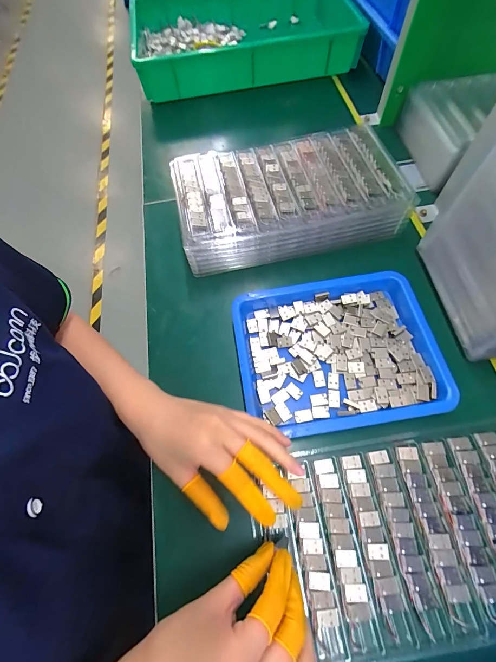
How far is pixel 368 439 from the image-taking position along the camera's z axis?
32.2cm

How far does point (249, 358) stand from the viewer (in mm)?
361

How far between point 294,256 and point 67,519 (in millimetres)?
365

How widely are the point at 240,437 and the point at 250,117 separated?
612 mm

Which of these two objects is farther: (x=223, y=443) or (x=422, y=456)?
(x=422, y=456)

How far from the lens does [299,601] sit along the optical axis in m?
0.224

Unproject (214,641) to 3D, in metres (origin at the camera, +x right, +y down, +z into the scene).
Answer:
(-0.021, 0.197, 0.194)

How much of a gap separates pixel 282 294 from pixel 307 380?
10.9 centimetres

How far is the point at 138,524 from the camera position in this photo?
286 mm

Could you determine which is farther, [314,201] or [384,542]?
[314,201]

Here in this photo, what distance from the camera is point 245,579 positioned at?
23.7 centimetres

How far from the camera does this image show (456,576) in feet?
0.863

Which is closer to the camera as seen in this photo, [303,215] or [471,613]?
[471,613]

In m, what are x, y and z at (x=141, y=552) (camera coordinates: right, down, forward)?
(-0.098, 0.203, 0.280)

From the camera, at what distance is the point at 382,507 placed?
0.288 metres

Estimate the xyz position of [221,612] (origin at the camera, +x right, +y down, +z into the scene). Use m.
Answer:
(-0.018, 0.195, 0.212)

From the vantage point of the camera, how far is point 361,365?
0.346m

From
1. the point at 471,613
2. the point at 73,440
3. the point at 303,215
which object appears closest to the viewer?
the point at 73,440

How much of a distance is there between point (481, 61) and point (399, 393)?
715 millimetres

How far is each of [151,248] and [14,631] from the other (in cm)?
41.2

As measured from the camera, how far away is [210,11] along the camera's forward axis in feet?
2.185

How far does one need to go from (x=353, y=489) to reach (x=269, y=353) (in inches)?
6.35

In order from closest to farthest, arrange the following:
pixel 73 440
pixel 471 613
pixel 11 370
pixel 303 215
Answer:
pixel 11 370, pixel 73 440, pixel 471 613, pixel 303 215
